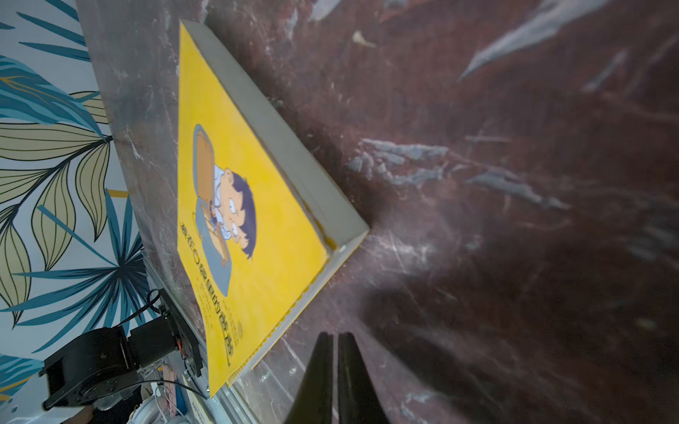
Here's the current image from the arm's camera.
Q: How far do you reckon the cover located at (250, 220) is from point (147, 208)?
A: ~0.428 meters.
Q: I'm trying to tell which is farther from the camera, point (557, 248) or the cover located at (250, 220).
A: The cover located at (250, 220).
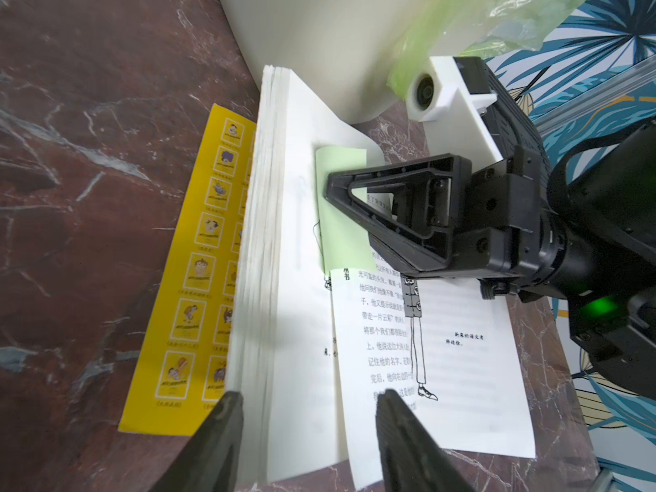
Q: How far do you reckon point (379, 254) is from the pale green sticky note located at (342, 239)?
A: ~0.036 meters.
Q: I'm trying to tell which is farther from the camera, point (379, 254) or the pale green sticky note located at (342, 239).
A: Point (379, 254).
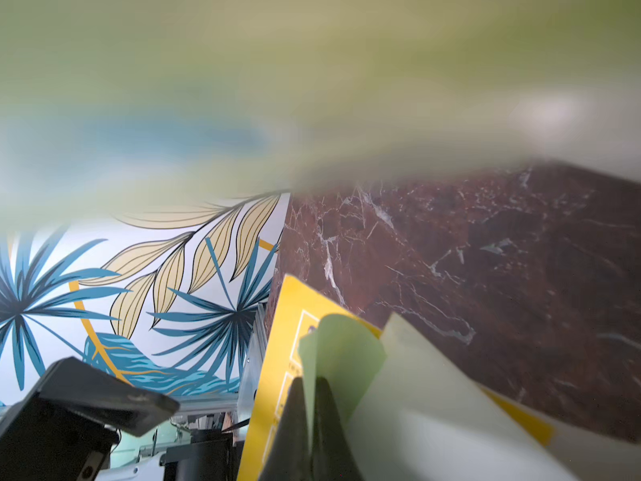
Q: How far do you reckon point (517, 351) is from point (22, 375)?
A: ~0.857 meters.
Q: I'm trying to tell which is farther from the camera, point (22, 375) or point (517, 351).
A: Point (22, 375).
